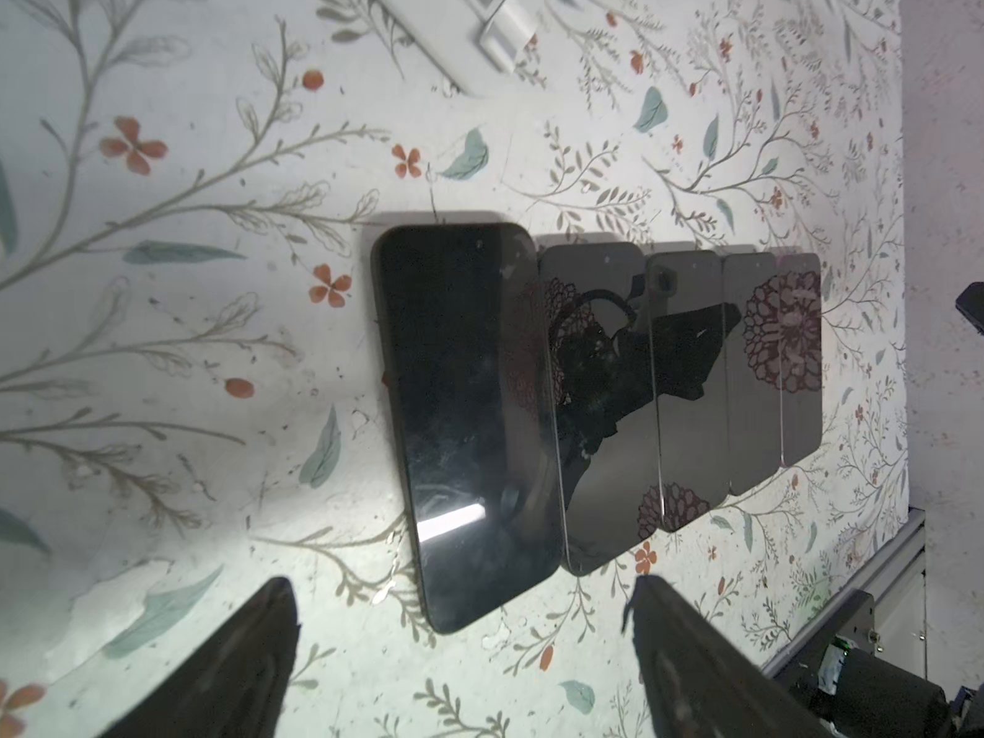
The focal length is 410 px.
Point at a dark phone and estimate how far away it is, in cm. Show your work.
Position in the image: (456, 277)
Opposite edges: (450, 225), (500, 605)
Size in pixels = sqrt((500 - 450)^2 + (605 - 225)^2) = 383 px
Physical size ≈ 14.7 cm
Depth = focal length * physical size / size in pixels = 410 * 14.7 / 383 = 15.7 cm
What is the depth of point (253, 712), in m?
0.078
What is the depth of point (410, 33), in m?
0.158
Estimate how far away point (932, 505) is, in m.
0.511
